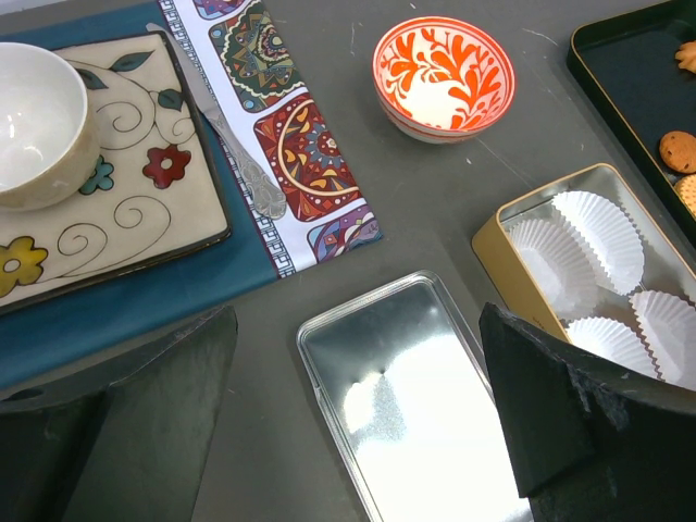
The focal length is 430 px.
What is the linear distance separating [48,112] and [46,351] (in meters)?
0.178

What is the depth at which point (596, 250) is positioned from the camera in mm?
315

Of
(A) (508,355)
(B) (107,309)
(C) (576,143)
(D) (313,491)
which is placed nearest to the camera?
(A) (508,355)

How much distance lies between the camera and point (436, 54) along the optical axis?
0.370m

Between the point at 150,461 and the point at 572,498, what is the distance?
0.089 metres

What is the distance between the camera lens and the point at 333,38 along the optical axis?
40.8 centimetres

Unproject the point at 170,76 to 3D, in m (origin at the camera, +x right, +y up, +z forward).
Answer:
(-0.154, 0.156, 0.354)

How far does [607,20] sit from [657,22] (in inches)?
3.08

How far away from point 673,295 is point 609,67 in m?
0.245

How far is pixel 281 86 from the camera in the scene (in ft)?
1.231

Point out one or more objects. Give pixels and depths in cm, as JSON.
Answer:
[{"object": "tin", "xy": [496, 244], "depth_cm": 31.0}, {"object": "lid", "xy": [413, 392], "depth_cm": 30.4}]

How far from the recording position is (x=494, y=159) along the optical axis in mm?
379

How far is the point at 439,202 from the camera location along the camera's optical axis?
0.359 m

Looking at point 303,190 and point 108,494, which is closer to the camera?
point 108,494

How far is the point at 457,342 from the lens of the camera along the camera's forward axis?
31.9cm

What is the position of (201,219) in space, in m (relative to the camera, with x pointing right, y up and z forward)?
(-0.113, 0.032, 0.315)

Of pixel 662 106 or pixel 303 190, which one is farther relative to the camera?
pixel 662 106

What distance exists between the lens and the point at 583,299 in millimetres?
316
